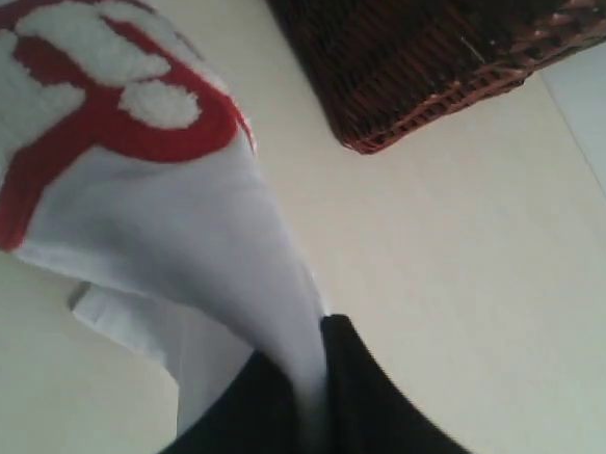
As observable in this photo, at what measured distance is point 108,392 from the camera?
38.4 cm

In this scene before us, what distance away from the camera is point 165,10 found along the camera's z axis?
1.475 feet

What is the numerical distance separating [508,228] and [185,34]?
0.368 m

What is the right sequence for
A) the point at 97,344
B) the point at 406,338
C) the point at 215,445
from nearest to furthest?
the point at 215,445 < the point at 97,344 < the point at 406,338

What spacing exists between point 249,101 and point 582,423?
0.446 metres

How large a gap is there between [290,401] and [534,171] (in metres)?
0.543

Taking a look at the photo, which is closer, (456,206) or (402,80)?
(402,80)

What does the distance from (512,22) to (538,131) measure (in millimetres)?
340

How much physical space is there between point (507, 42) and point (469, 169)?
10.44 inches

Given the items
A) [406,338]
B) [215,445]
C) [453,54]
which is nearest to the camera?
[215,445]

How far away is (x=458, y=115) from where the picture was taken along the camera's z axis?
21.07 inches

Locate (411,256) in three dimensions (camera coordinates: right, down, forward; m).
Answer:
(0.103, 0.028, 0.487)

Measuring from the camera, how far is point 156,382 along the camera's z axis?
396mm

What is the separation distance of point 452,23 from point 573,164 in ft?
1.163

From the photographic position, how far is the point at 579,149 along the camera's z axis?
22.72 inches

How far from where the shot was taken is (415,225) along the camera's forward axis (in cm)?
49.5

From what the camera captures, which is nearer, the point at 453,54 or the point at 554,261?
the point at 453,54

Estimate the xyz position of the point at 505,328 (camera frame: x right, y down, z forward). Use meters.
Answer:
(0.197, 0.099, 0.504)

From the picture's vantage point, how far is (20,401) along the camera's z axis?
0.366m

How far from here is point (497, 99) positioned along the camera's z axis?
1.825 feet

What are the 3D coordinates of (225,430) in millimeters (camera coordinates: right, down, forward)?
(-11, 28, 73)

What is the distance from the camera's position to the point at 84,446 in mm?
374

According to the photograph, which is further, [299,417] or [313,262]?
[313,262]
